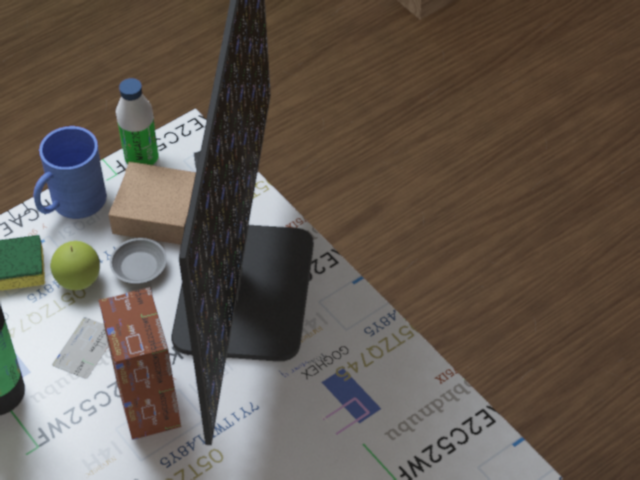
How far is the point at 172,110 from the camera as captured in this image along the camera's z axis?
10.375 ft

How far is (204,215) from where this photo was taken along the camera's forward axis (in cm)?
165.8

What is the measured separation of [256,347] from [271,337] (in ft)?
0.08

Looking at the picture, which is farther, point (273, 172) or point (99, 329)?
point (273, 172)

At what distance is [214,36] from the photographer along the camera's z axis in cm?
329.6

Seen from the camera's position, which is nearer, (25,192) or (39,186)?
(39,186)

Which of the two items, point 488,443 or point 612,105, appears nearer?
point 488,443

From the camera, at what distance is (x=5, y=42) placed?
3297 mm

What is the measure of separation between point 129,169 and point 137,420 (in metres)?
0.41

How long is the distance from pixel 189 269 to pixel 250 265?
51.1cm

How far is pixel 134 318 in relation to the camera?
1842mm

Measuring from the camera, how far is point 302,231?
2130 mm

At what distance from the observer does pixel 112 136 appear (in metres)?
3.12

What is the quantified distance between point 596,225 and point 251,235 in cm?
103.2

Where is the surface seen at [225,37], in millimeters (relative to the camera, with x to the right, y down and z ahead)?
(-107, -230, 1759)

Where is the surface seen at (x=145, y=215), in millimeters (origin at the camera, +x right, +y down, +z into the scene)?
(-238, -33, 2112)

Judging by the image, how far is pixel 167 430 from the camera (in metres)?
1.94
